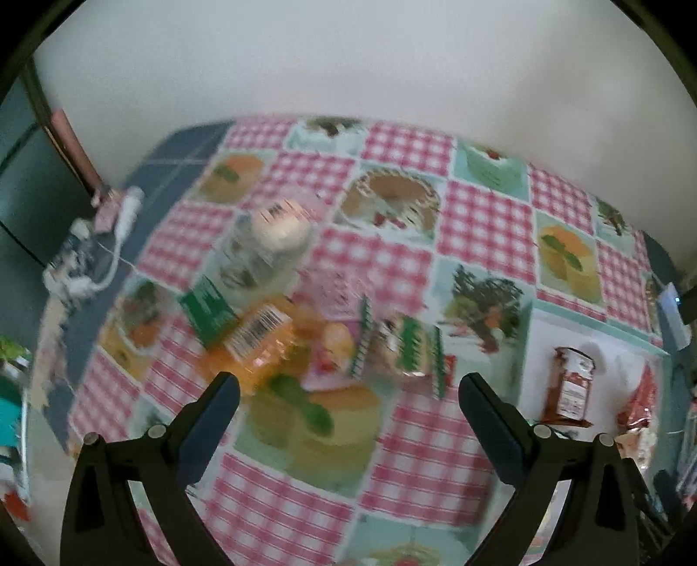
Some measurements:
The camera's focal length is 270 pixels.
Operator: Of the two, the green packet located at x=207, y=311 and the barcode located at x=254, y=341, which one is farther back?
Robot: the green packet
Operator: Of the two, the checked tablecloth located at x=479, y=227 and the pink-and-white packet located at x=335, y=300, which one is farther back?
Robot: the checked tablecloth
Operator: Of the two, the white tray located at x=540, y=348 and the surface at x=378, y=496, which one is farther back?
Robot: the white tray located at x=540, y=348
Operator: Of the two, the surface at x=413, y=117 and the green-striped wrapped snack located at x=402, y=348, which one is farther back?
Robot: the surface at x=413, y=117
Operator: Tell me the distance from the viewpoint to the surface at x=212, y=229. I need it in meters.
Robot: 0.302m
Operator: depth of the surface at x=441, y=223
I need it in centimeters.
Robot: 27.9cm
